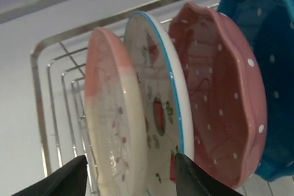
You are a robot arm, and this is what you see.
Measured at the fingertips, my distance to the pink dotted plate near column 223, row 96 is 13 centimetres.
Measured at the fingertips, my distance to the cream-and-pink plate near column 115, row 138 is 12 centimetres.
